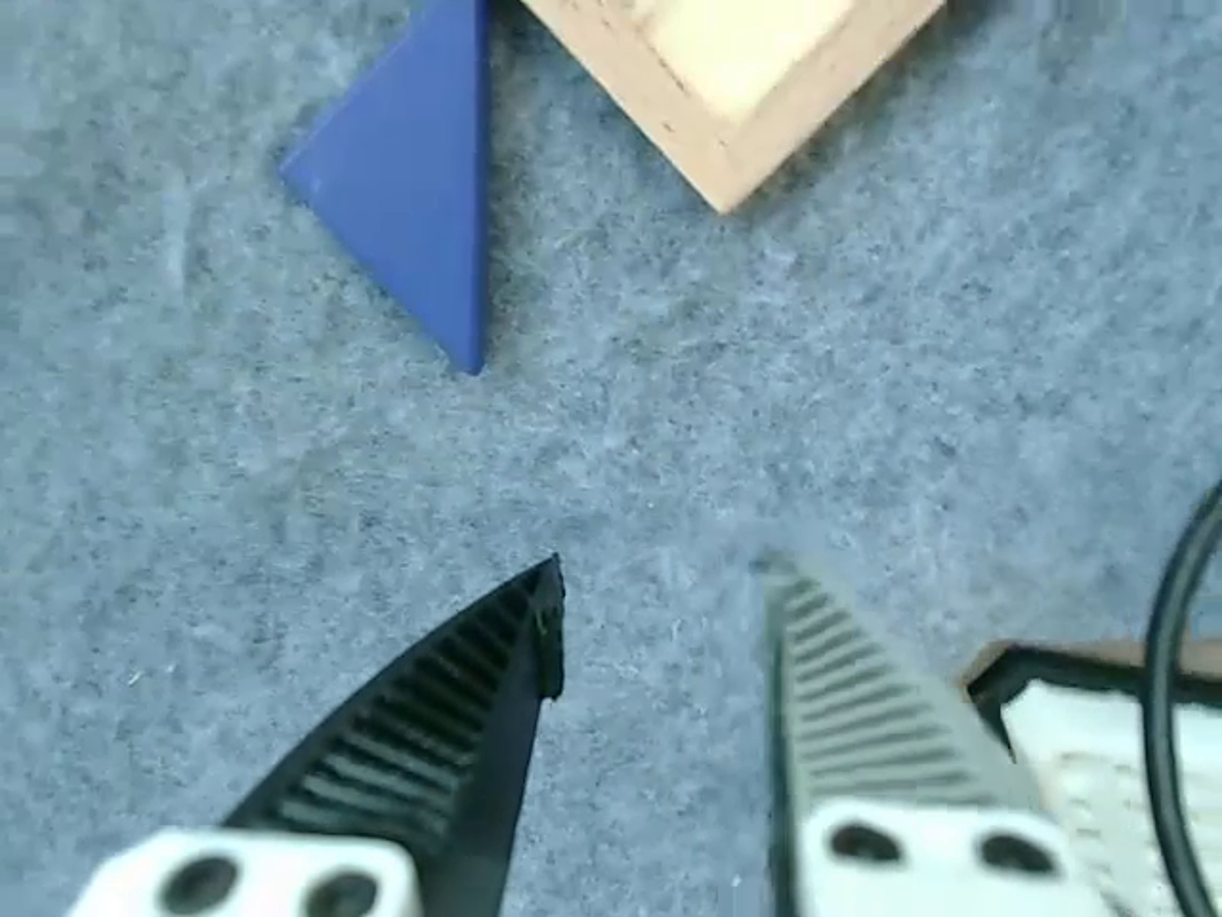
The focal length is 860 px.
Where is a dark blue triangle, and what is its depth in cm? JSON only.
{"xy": [413, 172], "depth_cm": 14.3}
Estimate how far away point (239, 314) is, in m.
0.163
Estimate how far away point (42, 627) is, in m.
0.193
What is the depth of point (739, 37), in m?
0.137
